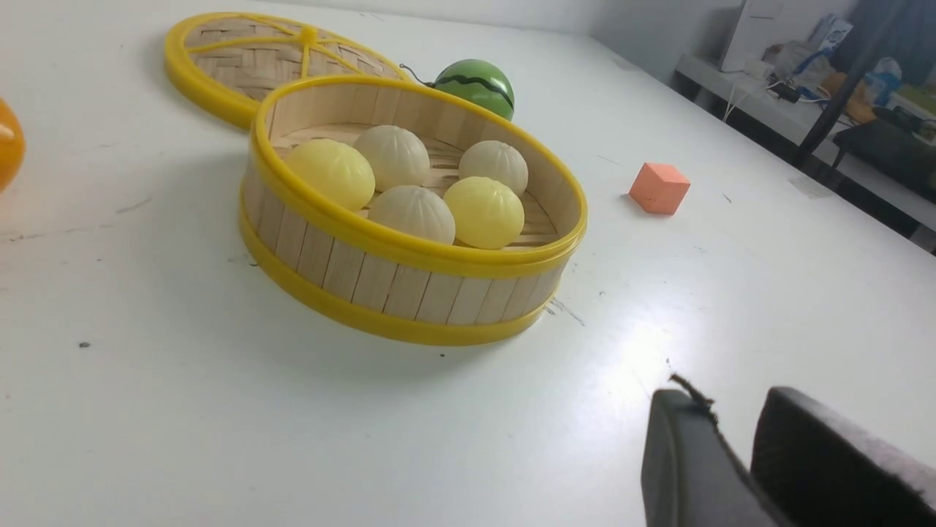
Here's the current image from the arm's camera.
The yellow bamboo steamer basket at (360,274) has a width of 196 mm.
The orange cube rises 39 mm from the table.
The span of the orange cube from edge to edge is 46 mm.
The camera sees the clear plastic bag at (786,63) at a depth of 1365 mm.
